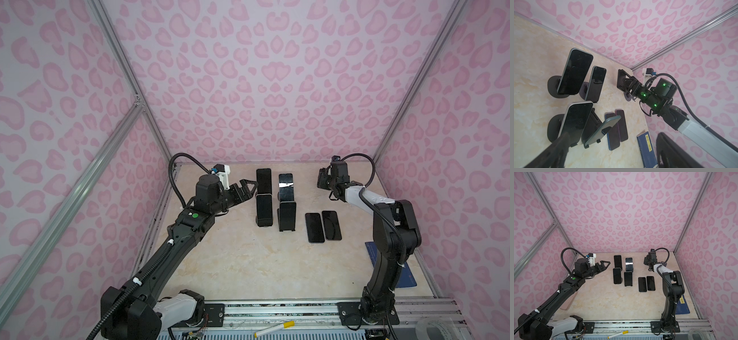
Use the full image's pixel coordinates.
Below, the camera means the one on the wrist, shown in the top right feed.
**Question:** Relative to the hand, does the phone stand @ (551, 88) fall on the left or right?
(1) left (2) right
**Answer:** 1

**Question:** What's the approach-axis offset to the phone stand @ (551, 88) from the fingertips?
(1) 0.145 m (2) 0.226 m (3) 0.354 m
**Answer:** 2

